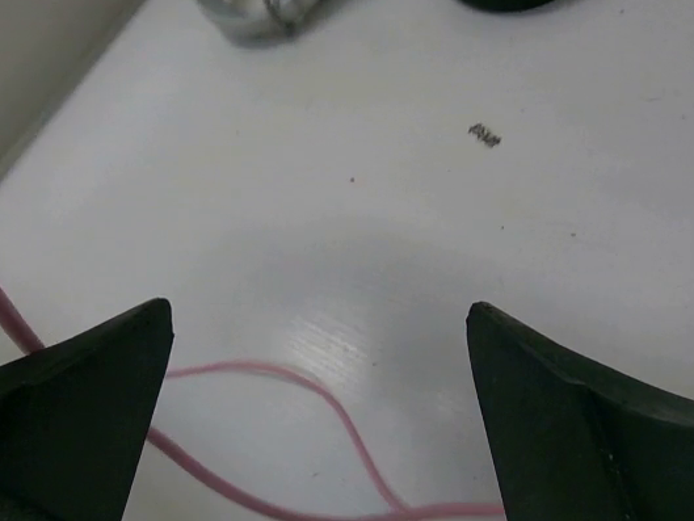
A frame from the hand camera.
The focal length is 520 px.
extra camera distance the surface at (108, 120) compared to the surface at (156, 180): 82 mm.
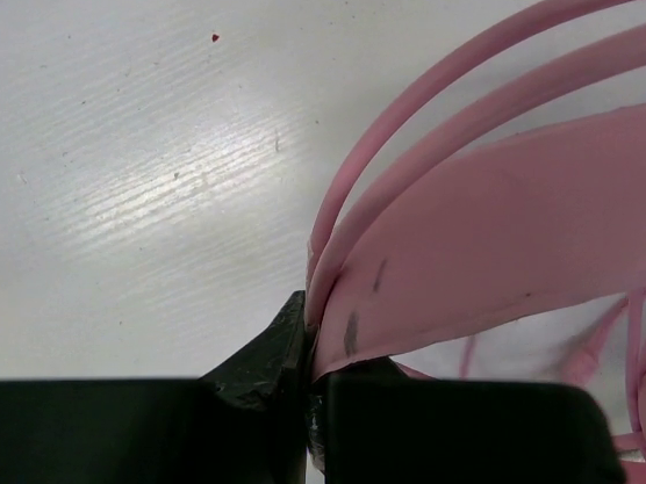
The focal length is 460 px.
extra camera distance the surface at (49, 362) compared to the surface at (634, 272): 192 mm.
